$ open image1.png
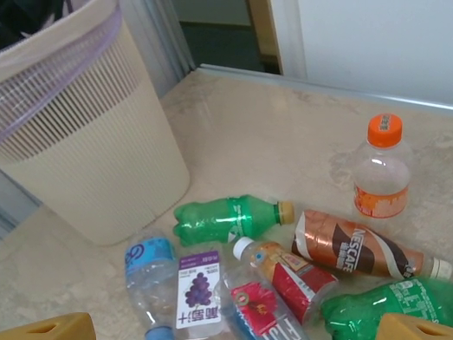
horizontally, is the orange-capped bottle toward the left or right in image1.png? right
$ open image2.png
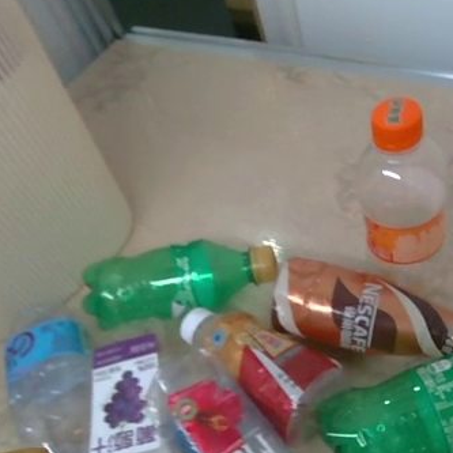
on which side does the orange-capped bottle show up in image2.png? right
